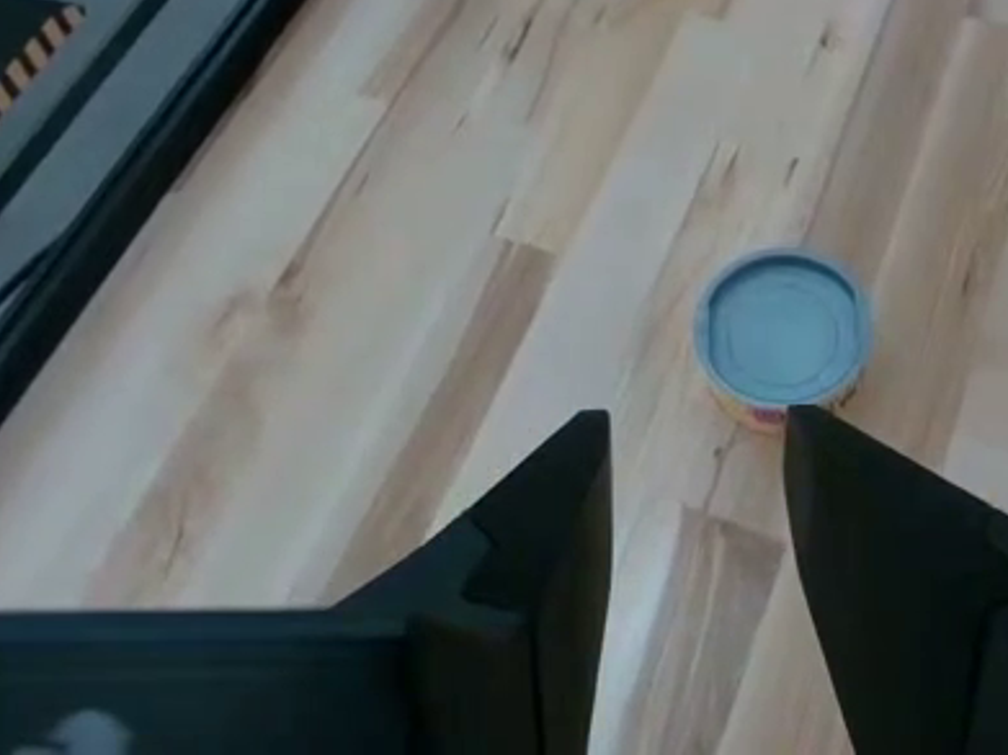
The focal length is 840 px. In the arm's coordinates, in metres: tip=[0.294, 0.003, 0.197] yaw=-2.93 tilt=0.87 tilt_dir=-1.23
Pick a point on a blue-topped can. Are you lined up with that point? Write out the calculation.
Blue-topped can: at (779, 328)
Where the gripper would land if lowered straight down: (745, 646)
Offset right in the picture ≈ 0.022 m
Offset up in the picture ≈ 0.107 m
Picture right, in the arm's axes = (cos(yaw), sin(yaw)) = (cos(-2.93), sin(-2.93)) = (-0.978, -0.210)
Picture up, in the arm's axes = (-sin(yaw), cos(yaw)) = (0.210, -0.978)
Move = offset right × picture right + offset up × picture up = 0.022 × (-0.978, -0.210) + 0.107 × (0.210, -0.978) = (0.001, -0.109) m
New position = tip + move = (0.294, 0.003) + (0.001, -0.109) = (0.295, -0.106) m
Distance to move = √(0.001² + (-0.109)²) = 0.109 m
Lined up (within 0.02 m)? 0.109 ≥ 0.02, so no
